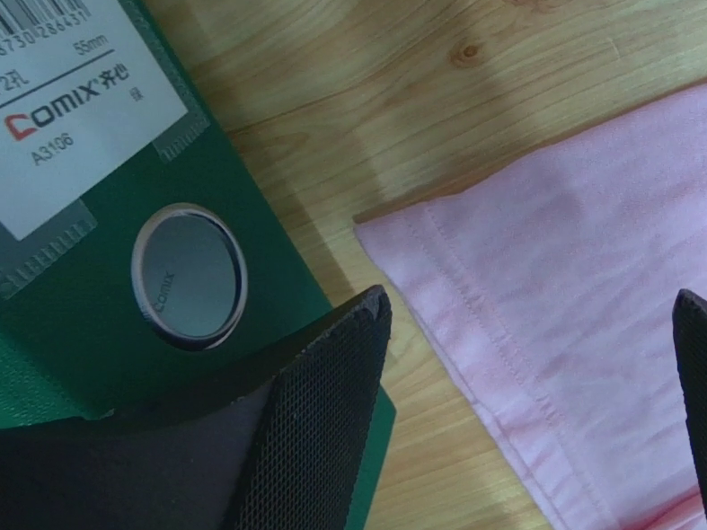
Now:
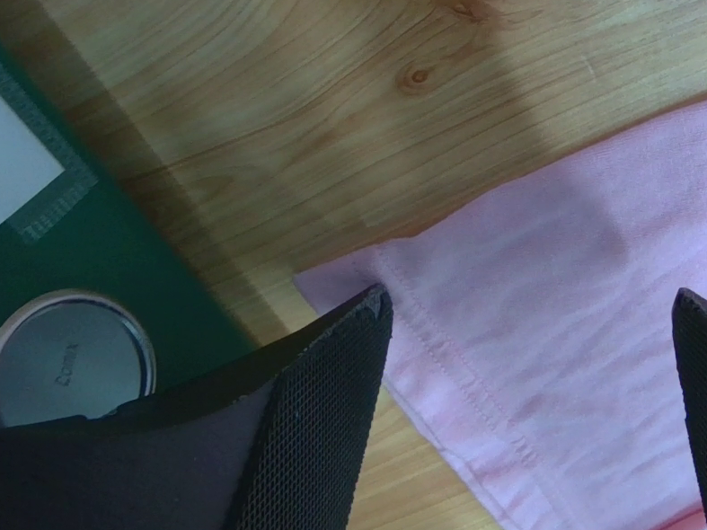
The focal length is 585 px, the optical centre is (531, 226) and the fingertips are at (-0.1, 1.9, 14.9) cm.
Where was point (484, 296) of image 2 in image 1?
[517, 254]
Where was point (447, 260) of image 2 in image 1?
[487, 218]
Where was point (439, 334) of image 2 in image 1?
[476, 288]
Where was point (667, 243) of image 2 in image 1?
[683, 212]
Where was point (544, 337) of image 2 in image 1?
[570, 297]
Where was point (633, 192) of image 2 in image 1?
[652, 162]
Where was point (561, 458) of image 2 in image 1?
[582, 419]
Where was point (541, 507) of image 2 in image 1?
[562, 469]
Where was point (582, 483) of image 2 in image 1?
[602, 447]
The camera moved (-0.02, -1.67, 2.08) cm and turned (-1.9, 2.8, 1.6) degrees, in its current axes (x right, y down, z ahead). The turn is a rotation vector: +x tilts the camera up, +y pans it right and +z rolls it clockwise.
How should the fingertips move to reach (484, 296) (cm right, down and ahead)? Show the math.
In image 1: (517, 254)
Lens distortion: small
With the camera's turn undone = (517, 254) rotated by (1.9, -2.8, -1.6) degrees = (489, 235)
Parallax in y = 235 - 296 = -61 px
Pixels from centre = 235 - 226 = 9 px
Depth = (focal length * move down - pixels from centre * move ahead) / parallax = (585 * (-1.67) - 9 * 2.08) / (-61) = (-976.95 - 18.72) / (-61) = -995.67 / (-61) = 16.3 cm
Right of the camera = (x - centre x) * depth / focal length = (484 - 531) * 16.3 / 585 = -1.3 cm
Down from the camera = (y - centre y) * depth / focal length = (296 - 226) * 16.3 / 585 = 2.0 cm
Offset = (right, down, depth) - fingertips = (-1.3, 2.0, 16.3) - (-0.1, 1.9, 14.9) = (-1.2, 0.1, 1.4) cm
Would the fingertips close on that exact spot? maybe
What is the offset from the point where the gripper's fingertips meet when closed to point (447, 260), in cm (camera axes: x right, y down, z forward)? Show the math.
In image 1: (487, 218)
Lens distortion: small
With the camera's turn undone = (487, 218) rotated by (1.9, -2.8, -1.6) degrees = (458, 200)
Parallax in y = 200 - 260 = -60 px
Pixels from centre = 200 - 226 = -26 px
Depth = (focal length * move down - pixels from centre * move ahead) / parallax = (585 * (-1.67) - (-26) * 2.08) / (-60) = (-976.95 - (-54.08)) / (-60) = -922.87 / (-60) = 15.4 cm
Right of the camera = (x - centre x) * depth / focal length = (447 - 531) * 15.4 / 585 = -2.2 cm
Down from the camera = (y - centre y) * depth / focal length = (260 - 226) * 15.4 / 585 = 0.9 cm
Offset = (right, down, depth) - fingertips = (-2.2, 0.9, 15.4) - (-0.1, 1.9, 14.9) = (-2.1, -1.0, 0.5) cm
Would the fingertips close on that exact spot? maybe
